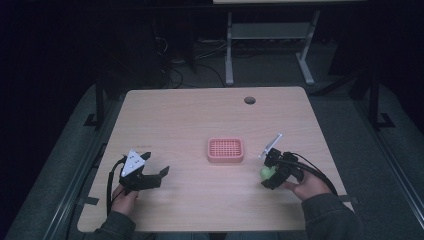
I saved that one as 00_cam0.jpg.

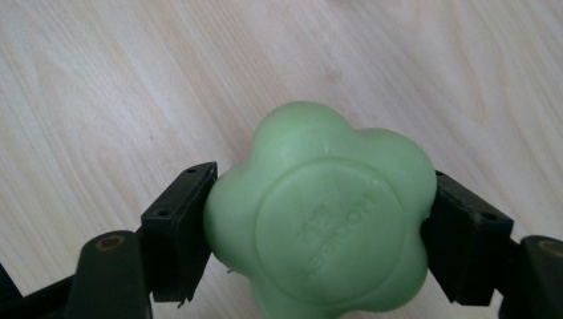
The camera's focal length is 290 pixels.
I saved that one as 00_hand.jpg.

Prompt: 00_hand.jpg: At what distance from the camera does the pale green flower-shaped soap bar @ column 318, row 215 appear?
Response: about 6.9 cm

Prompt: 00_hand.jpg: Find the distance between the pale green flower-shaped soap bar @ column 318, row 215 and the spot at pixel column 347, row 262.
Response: about 1.4 cm

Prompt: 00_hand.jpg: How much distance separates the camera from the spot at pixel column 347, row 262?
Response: about 7.1 cm

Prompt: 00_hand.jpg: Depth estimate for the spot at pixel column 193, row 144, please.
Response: about 14.3 cm

